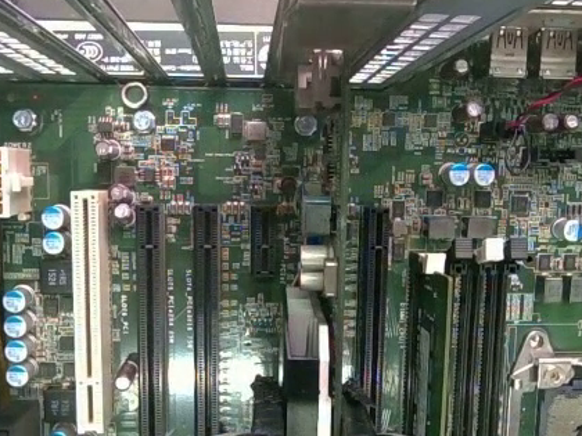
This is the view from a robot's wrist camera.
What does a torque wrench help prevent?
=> Over-tightening bolts
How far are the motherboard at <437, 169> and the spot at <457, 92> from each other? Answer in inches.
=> 1.2
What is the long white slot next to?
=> A long black slot
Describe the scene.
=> The camera looks into an open computer case at a green motherboard covered in small components. Expansion slots run up the left and middle, with a card standing upright near the centre. Memory slots and part of a processor socket are at the lower right.
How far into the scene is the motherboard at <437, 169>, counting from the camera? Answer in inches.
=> 8.1
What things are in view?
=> A green circuit board with white and black slots, capacitors, memory slots, an upright card, part of a processor socket and a metal case edge.
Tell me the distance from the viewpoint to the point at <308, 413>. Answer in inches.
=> 5.1
